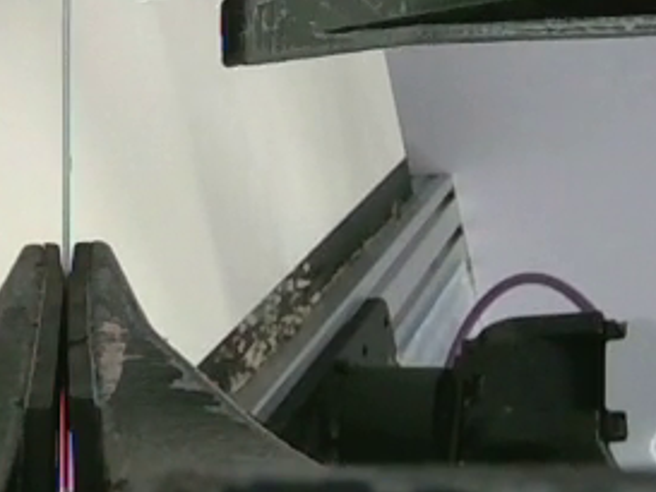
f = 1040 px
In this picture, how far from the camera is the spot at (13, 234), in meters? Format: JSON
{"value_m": 0.350}

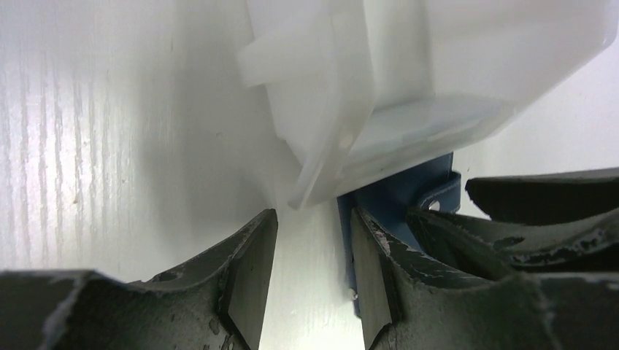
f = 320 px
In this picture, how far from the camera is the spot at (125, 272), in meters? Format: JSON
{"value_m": 0.126}

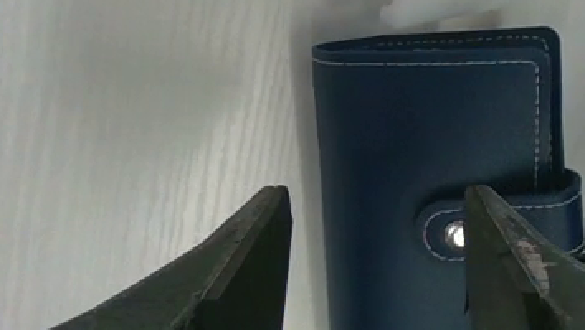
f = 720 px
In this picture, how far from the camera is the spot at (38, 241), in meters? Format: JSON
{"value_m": 0.204}

